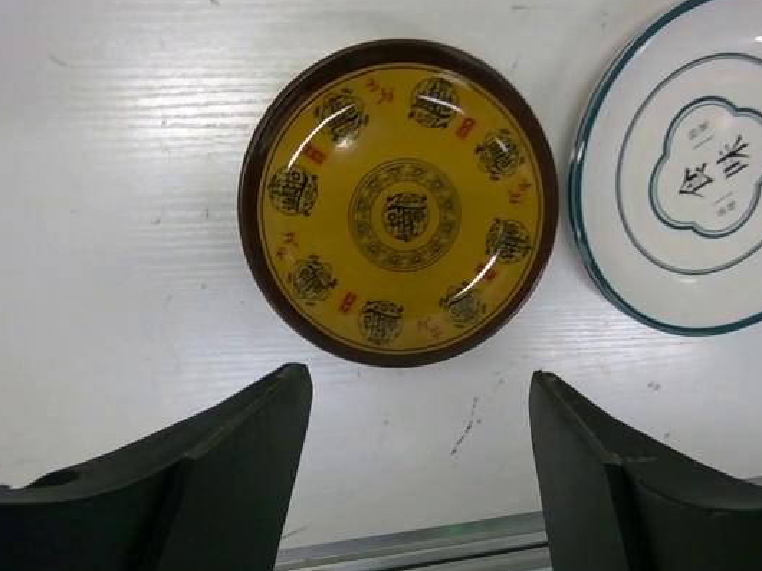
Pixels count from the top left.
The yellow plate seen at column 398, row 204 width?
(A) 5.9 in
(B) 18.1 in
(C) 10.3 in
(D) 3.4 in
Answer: A
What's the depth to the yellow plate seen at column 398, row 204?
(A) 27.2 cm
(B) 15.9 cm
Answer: A
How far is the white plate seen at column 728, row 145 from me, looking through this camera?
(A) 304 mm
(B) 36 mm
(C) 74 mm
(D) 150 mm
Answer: A
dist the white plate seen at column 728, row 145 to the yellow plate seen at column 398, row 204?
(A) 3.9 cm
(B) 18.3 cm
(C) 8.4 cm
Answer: B
